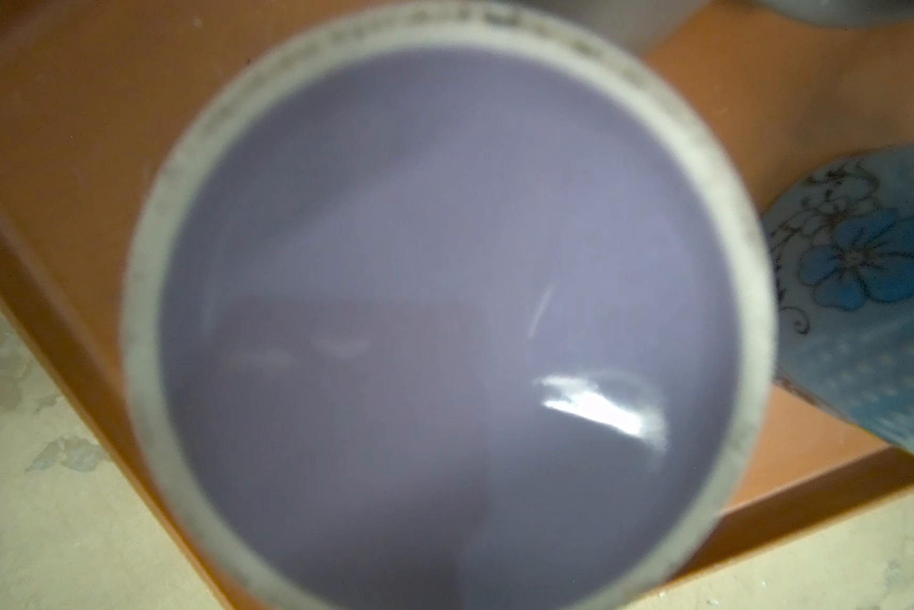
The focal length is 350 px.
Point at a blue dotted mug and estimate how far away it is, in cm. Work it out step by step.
Pixel: (874, 228)
Opposite edges: (872, 153), (872, 432)
Size in the image = 432 - 153 = 279 px
Physical size ≈ 7.2 cm
Distance from the camera = focal length * physical size / size in the image = 350 * 7.2 / 279 = 9.0 cm
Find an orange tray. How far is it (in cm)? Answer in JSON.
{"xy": [93, 77], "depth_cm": 11.2}
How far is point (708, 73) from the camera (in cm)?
11.1
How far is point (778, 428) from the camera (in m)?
0.138
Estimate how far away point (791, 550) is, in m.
0.154
